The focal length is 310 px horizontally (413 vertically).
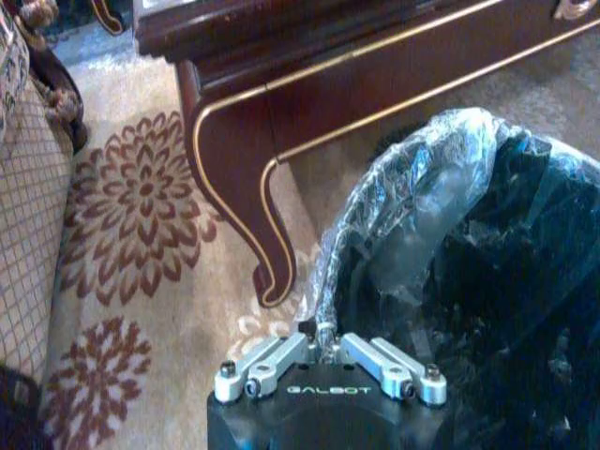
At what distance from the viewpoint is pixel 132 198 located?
0.925 m

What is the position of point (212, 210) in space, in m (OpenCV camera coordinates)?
(-0.264, -0.035, 0.873)

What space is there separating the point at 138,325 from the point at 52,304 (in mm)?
210

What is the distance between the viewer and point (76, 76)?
4.184ft

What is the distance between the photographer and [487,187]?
216 millimetres

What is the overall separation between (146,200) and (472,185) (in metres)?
0.925

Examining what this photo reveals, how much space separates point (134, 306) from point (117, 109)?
69.1cm

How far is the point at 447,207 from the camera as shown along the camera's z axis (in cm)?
21.4

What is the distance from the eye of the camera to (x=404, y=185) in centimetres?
20.6

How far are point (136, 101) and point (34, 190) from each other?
52.9cm

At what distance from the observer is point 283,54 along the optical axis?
377 millimetres

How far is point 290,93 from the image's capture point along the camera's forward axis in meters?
0.415

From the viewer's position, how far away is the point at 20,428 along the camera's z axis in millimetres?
526

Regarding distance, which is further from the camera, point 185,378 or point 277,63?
point 185,378

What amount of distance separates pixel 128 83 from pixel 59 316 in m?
0.775

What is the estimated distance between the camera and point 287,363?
14.7 centimetres

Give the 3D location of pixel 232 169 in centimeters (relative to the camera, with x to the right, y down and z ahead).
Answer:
(-10.7, -6.4, 45.3)

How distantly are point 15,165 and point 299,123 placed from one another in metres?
0.680

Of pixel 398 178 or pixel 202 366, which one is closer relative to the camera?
pixel 398 178

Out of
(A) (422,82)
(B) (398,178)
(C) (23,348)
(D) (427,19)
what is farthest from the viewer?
(C) (23,348)

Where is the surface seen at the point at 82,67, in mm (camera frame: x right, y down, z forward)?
(-957, -513, 1306)

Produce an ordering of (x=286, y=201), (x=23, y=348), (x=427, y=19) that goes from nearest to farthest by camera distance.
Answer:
(x=427, y=19), (x=23, y=348), (x=286, y=201)

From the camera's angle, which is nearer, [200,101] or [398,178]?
[398,178]
